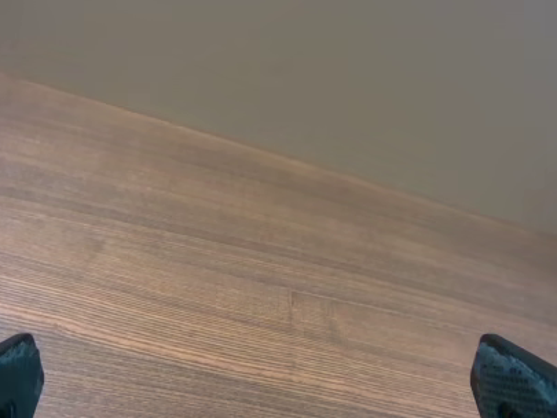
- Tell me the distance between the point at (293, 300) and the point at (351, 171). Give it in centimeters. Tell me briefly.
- It comes to 30.0cm.
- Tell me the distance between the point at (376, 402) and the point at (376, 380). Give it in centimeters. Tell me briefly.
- It comes to 2.0cm.
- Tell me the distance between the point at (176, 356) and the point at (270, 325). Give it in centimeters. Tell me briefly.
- It comes to 8.0cm.
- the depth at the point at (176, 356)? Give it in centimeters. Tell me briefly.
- Estimated at 29.3cm.
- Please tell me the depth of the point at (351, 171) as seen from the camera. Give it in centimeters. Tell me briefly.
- About 63.4cm from the camera.
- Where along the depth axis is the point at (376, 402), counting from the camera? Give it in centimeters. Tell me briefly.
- That's 31.8cm.
